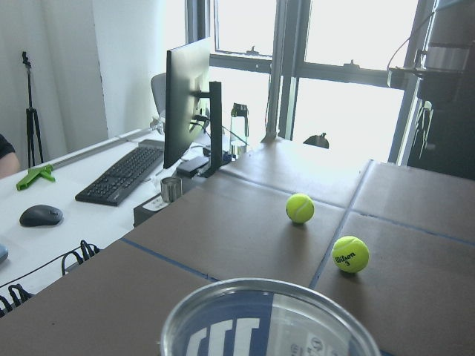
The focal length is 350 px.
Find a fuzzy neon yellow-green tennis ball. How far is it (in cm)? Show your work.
Pixel: (350, 252)
Edges: (337, 240), (363, 267)
Span in the image = sqrt((363 - 337)^2 + (267 - 240)^2) = 37 px
Real span: about 6.7 cm
Distance from the camera = focal length * real span / span in the image = 350 * 6.7 / 37 = 63.4 cm
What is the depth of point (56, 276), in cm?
75.9
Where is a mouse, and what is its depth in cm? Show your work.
Pixel: (38, 215)
Edges: (40, 204), (41, 225)
Span in the image = sqrt((41 - 40)^2 + (225 - 204)^2) = 21 px
Real span: about 6.0 cm
Distance from the camera = focal length * real span / span in the image = 350 * 6.0 / 21 = 100.0 cm
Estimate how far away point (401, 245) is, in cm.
75.9
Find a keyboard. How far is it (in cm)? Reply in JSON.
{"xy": [119, 181], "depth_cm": 115.7}
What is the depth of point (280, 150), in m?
1.248
